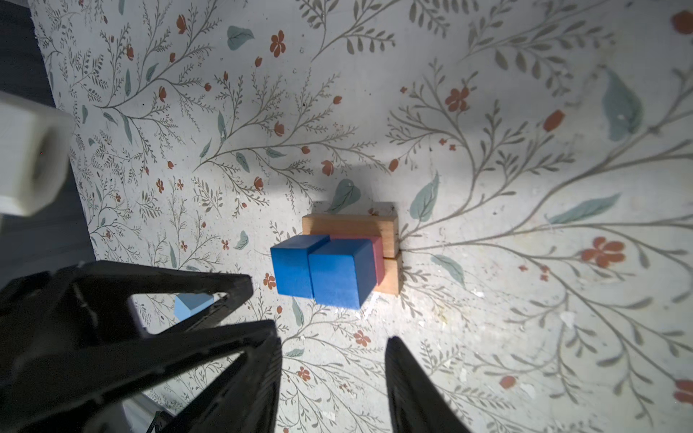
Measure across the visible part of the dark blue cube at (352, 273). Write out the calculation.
Physical size ≈ 3.9 cm
Edge pixels: (311, 278), (375, 271)
Apparent size = √((375 - 311)² + (278 - 271)²) = 64 px
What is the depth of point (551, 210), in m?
0.132
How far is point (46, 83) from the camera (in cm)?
43.6
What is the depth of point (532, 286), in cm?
14.3
